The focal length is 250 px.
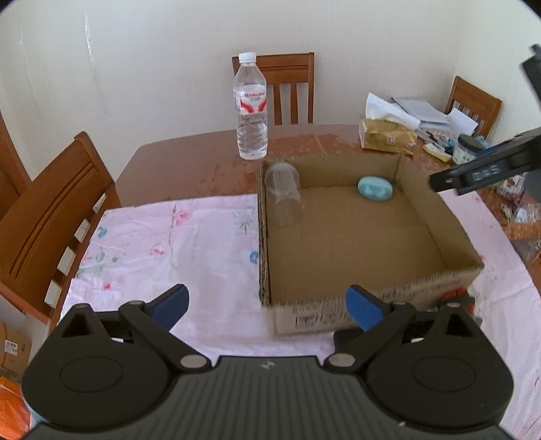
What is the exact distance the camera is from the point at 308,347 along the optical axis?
24.2 cm

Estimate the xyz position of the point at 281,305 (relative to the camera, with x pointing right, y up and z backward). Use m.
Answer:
(0.012, -0.064, -0.198)

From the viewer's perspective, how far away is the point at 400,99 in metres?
1.132

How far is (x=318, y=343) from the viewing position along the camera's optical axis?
245mm

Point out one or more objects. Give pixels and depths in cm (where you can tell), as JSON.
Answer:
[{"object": "clear plastic cup", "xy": [283, 194]}, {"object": "pale blue oval case", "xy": [374, 189], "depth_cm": 37.5}, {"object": "table", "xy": [189, 169], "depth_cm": 51.0}, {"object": "water bottle", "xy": [250, 108]}, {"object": "cardboard box", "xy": [436, 216], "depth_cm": 30.1}]

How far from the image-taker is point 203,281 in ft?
1.010

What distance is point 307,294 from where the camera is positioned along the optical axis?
0.909 ft

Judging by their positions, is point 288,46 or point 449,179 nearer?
point 449,179

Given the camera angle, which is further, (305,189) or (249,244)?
(305,189)

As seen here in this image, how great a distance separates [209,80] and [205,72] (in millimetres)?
47

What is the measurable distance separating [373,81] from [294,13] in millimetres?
562

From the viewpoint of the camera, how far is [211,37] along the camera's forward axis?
3.010 feet

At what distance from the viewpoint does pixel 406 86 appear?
1.127 meters

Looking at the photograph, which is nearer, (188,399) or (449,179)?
(188,399)

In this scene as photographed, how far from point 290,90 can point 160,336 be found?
4.128ft

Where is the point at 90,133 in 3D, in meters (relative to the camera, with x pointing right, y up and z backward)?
(-1.057, 0.559, -1.158)

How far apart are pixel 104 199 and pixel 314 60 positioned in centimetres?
112.4

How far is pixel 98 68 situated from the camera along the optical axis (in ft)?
2.971
